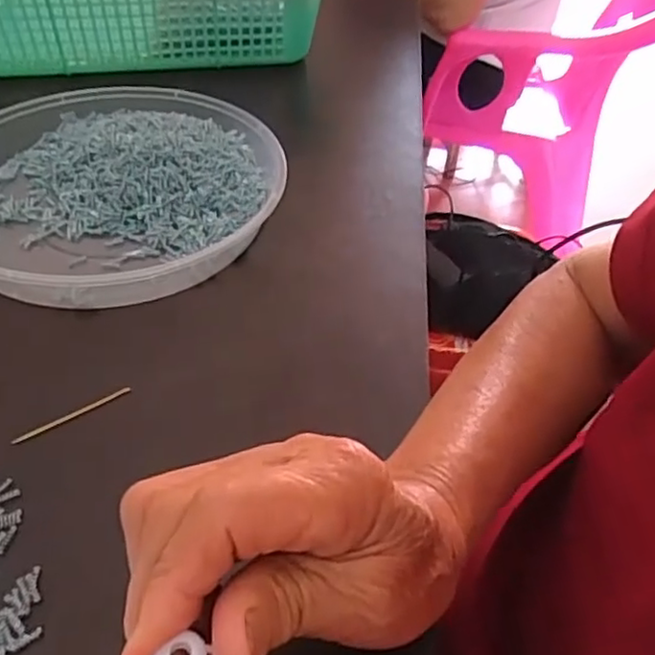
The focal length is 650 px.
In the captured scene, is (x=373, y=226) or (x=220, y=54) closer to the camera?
(x=373, y=226)

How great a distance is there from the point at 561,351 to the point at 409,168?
241 millimetres

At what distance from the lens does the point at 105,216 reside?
0.443 meters

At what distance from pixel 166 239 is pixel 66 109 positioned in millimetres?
168

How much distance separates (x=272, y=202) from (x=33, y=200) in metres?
0.177

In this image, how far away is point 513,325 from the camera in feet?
1.127

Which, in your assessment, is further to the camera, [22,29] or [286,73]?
[286,73]

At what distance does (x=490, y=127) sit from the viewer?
1.227 meters

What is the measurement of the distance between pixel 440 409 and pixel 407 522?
105 millimetres

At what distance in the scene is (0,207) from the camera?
44.9cm

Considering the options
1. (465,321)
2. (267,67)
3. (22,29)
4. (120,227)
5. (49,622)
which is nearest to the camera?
(49,622)

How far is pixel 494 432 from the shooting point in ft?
0.940

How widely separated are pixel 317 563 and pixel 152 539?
0.048m

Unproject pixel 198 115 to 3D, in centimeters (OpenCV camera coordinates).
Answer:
(-10.4, -17.2, 50.9)

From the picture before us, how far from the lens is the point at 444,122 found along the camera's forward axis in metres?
1.186

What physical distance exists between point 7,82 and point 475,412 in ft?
1.788

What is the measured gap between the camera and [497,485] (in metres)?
0.274

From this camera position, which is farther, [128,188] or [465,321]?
[465,321]

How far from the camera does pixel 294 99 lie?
26.27 inches

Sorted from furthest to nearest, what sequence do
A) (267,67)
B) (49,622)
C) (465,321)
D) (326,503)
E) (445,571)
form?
(465,321)
(267,67)
(49,622)
(445,571)
(326,503)

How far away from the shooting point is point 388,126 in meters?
0.561

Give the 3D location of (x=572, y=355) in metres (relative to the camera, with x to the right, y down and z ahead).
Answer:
(0.123, 0.012, 0.329)

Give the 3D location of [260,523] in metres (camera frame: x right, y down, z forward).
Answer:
(-0.018, 0.052, 0.185)
